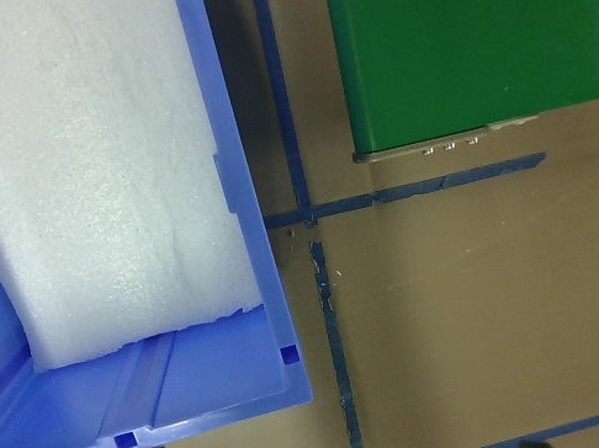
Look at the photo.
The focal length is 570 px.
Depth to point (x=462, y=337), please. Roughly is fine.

45 cm

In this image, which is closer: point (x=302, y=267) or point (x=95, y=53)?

Point (x=95, y=53)

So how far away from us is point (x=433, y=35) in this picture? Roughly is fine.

33 cm

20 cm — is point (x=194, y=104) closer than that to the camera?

No

